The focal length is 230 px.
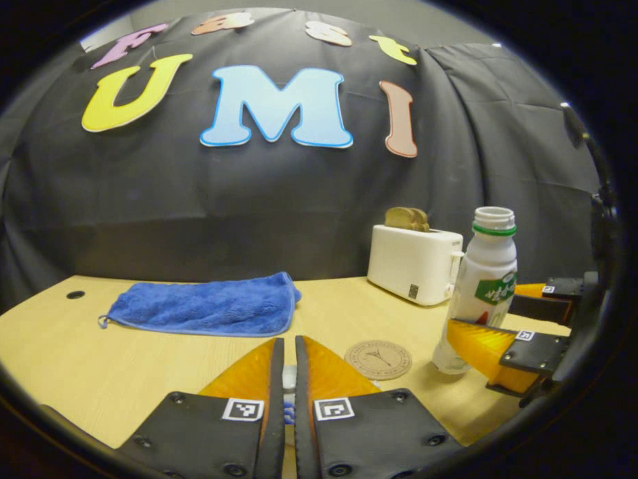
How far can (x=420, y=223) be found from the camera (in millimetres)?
488

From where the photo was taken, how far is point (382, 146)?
59.7 centimetres

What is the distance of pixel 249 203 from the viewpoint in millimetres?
511

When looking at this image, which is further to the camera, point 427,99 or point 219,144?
point 427,99

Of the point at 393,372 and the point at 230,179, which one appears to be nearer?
the point at 393,372

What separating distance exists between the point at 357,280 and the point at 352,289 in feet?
0.253

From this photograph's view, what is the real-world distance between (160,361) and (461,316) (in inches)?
14.50

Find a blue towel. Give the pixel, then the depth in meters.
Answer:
[206,307], 0.332 meters

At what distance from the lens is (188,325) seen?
293mm

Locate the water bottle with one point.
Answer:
(482,283)

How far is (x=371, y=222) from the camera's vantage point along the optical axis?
62.5 centimetres

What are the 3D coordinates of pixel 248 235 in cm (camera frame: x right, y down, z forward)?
(-17.4, -1.2, 52.5)

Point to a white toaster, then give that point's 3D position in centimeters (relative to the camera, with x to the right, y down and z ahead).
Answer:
(413, 263), at (21.0, 5.7, 45.0)

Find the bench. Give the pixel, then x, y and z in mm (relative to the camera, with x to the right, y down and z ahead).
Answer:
[119,349], at (-289, 193, 182)

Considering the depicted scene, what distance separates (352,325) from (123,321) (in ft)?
1.372

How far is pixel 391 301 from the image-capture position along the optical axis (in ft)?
1.568

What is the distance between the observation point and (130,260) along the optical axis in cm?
43.3

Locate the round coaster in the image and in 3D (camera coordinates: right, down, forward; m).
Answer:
(378, 359), at (0.090, 0.189, 0.258)

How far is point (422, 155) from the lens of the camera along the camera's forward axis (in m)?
0.653

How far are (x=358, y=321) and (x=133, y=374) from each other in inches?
15.22

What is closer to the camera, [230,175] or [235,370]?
[235,370]

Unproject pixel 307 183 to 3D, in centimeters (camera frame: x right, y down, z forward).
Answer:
(-2.6, -16.3, 54.5)
